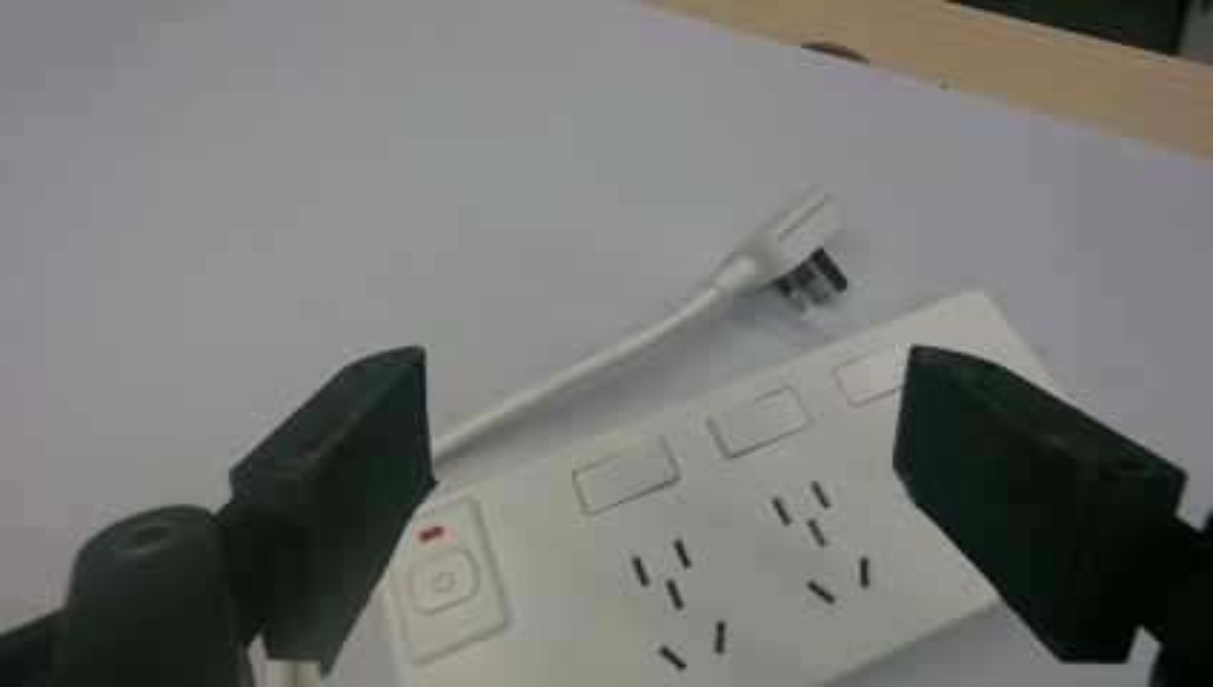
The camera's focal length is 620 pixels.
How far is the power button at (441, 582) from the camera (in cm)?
17.0
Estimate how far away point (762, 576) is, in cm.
16.9
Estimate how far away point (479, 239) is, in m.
0.255
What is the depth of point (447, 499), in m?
0.181
